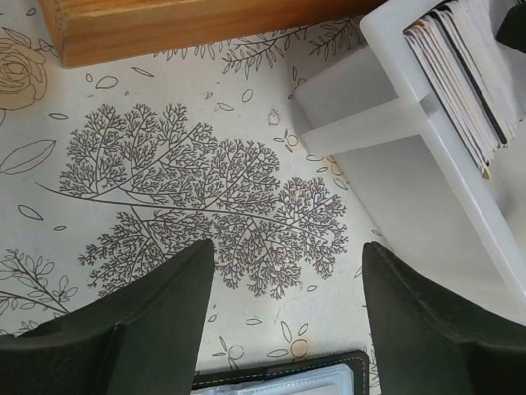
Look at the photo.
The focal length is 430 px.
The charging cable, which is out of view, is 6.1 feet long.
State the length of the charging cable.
The charging cable is 6.1 feet long.
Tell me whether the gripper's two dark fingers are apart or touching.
The two fingers are apart, with a wide gap between them.
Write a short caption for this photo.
Gripper above a botanical-patterned surface
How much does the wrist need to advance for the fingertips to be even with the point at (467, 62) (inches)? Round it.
~2 inches.
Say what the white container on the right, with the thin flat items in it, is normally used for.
It is normally used for holding or storing things.
